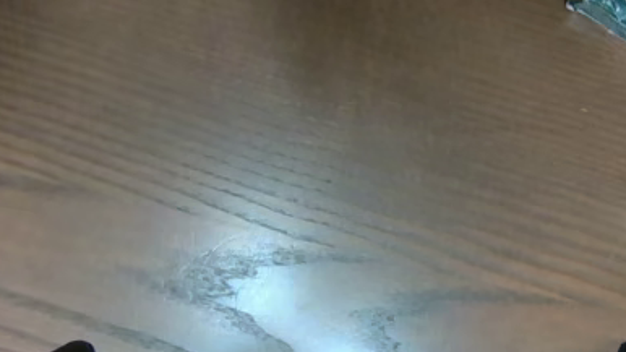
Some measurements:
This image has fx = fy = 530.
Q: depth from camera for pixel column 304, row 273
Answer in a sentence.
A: Relative to the camera, pixel column 304, row 273 sits at a depth of 26.9 cm.
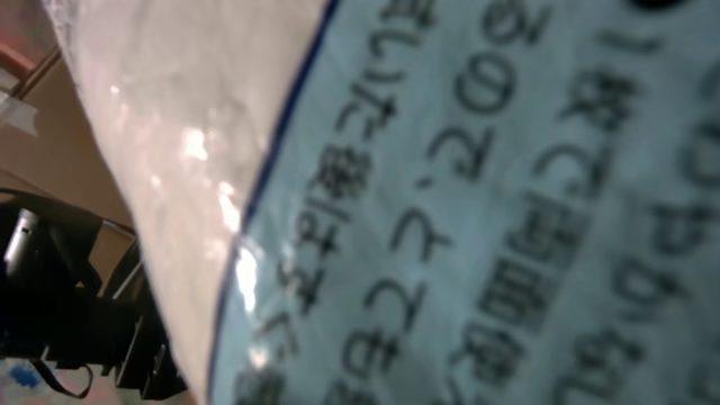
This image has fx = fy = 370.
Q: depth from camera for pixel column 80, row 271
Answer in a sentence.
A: Relative to the camera, pixel column 80, row 271 sits at a depth of 30.4 cm.
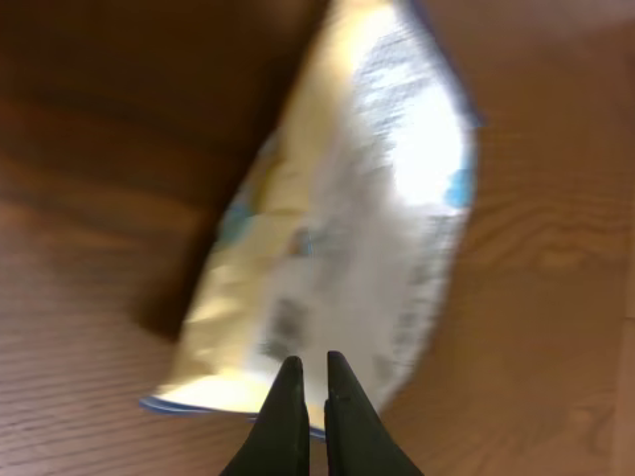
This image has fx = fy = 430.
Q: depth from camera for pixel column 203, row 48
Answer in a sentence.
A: Relative to the camera, pixel column 203, row 48 sits at a depth of 19.4 cm.
